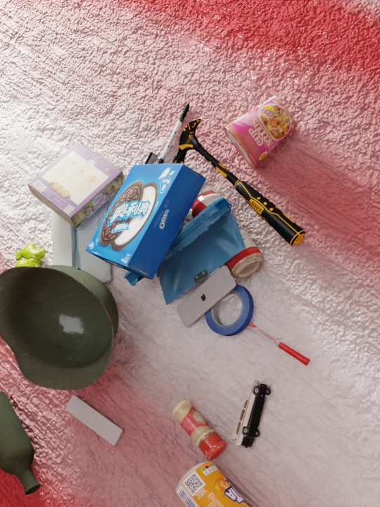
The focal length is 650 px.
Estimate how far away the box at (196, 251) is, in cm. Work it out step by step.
Endpoints: (158, 280), (236, 220)
Actual size ≈ 17.3 cm
Apparent size = √((236 - 158)² + (280 - 220)²) = 98 px
Depth = focal length · actual size / apparent size = 650 · 17.3 / 98 = 114.7 cm
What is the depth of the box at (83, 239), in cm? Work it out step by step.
Endpoints: (104, 205), (104, 283)
Actual size ≈ 15.8 cm
Apparent size = 283 - 205 = 78 px
Depth = focal length · actual size / apparent size = 650 · 15.8 / 78 = 131.7 cm
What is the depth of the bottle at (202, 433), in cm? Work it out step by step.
Endpoints: (176, 404), (219, 455)
Actual size ≈ 11.4 cm
Apparent size = √((219 - 176)² + (455 - 404)²) = 67 px
Depth = focal length · actual size / apparent size = 650 · 11.4 / 67 = 110.6 cm
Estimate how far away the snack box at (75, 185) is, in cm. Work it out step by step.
Endpoints: (51, 209), (103, 158)
Actual size ≈ 14.9 cm
Apparent size = √((103 - 51)² + (209 - 158)²) = 73 px
Depth = focal length · actual size / apparent size = 650 · 14.9 / 73 = 132.7 cm
